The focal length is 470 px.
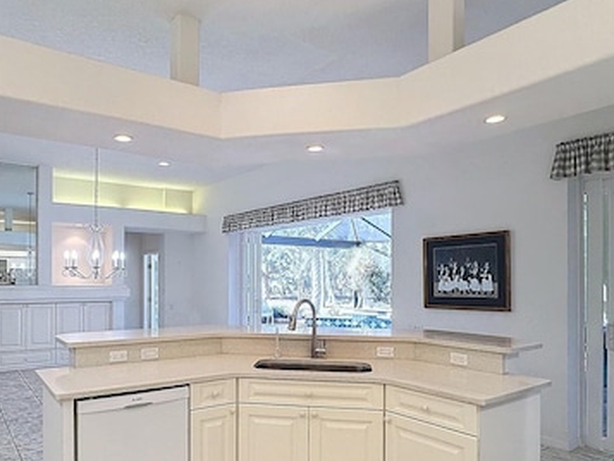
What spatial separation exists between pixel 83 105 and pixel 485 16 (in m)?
2.61

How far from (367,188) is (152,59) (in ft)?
8.90

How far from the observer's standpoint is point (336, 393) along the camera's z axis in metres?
2.54

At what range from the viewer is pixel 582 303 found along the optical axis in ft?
13.1

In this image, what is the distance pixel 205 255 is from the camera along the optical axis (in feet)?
26.8

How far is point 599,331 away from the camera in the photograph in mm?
3949

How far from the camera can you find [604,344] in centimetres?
395

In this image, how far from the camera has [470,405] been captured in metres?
2.15

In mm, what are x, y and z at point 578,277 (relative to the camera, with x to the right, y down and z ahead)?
(2119, 405, 4009)

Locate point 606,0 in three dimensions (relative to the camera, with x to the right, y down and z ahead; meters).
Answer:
(1.21, -0.93, 2.22)

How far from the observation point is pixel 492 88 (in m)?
2.58

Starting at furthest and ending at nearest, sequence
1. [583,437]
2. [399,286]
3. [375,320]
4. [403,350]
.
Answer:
[375,320] → [399,286] → [583,437] → [403,350]

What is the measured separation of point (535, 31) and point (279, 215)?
173 inches

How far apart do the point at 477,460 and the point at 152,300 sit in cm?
810

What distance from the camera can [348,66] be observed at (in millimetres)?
4007

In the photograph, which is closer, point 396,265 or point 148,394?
point 148,394

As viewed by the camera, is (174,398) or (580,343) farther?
(580,343)

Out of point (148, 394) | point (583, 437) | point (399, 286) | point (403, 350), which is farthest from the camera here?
point (399, 286)

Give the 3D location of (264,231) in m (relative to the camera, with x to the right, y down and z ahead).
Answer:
(-0.71, 0.04, 7.37)

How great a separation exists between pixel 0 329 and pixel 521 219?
6708mm

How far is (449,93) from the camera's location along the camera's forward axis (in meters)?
2.76

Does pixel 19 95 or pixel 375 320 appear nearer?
pixel 19 95

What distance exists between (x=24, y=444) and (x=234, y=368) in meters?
2.28
